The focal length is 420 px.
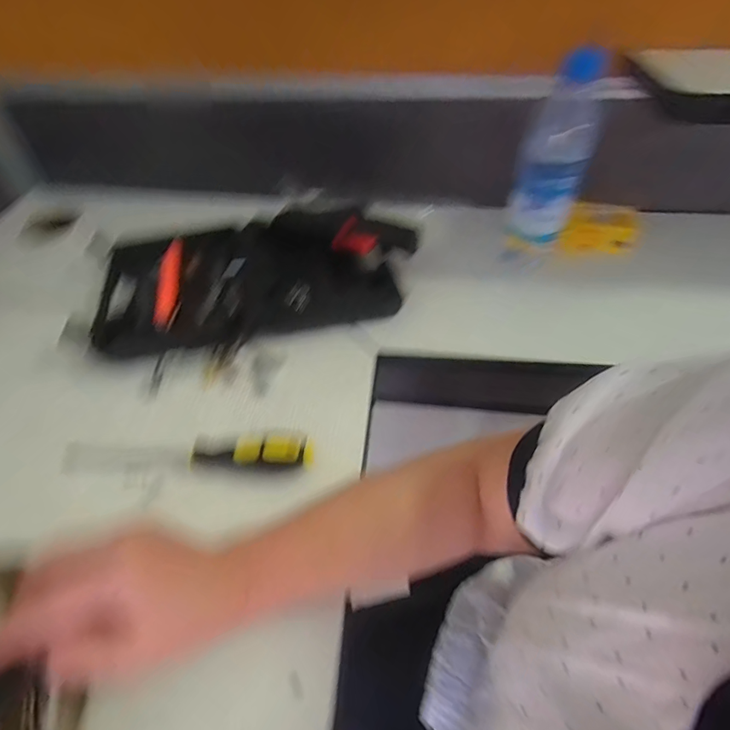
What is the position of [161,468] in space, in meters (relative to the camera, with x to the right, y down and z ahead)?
(-0.177, 0.090, 0.368)

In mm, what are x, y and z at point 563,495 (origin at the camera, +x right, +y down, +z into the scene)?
(121, 80, 258)

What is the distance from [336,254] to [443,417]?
0.871ft

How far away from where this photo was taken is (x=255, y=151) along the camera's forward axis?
674 millimetres

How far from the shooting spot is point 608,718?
19.4 centimetres

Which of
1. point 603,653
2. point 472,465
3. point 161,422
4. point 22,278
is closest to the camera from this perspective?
point 603,653

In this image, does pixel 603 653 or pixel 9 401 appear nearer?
pixel 603 653

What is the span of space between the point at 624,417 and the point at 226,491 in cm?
30.6

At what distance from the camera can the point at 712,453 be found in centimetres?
18.1

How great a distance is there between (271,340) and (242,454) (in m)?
0.141

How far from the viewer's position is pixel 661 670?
0.598 ft

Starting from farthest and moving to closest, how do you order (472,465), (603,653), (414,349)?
(414,349)
(472,465)
(603,653)

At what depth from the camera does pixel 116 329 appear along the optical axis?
0.458 meters

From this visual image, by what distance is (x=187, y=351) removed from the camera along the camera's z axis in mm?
451

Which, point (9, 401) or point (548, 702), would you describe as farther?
point (9, 401)

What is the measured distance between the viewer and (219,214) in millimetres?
597

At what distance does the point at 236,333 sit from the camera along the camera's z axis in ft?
1.512

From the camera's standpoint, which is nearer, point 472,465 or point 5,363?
point 472,465

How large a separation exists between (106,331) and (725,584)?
0.525 metres

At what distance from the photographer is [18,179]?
0.675 metres

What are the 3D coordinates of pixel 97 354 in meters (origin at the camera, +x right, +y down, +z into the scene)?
(-0.277, -0.011, 0.437)

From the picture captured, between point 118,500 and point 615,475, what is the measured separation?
37.0 cm

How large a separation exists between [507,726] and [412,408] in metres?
0.389
